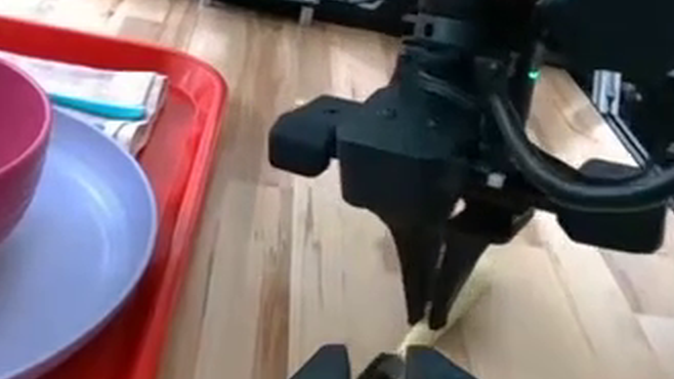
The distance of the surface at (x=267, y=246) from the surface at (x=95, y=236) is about 9.9 centimetres.
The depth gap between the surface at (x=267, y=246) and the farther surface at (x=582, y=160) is 20.1 centimetres.
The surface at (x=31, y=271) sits 32.3 centimetres from the camera.
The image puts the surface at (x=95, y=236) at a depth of 35.0 centimetres.
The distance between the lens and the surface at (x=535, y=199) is 29.8 centimetres.
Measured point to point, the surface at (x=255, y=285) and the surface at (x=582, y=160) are 36.0 centimetres apart.
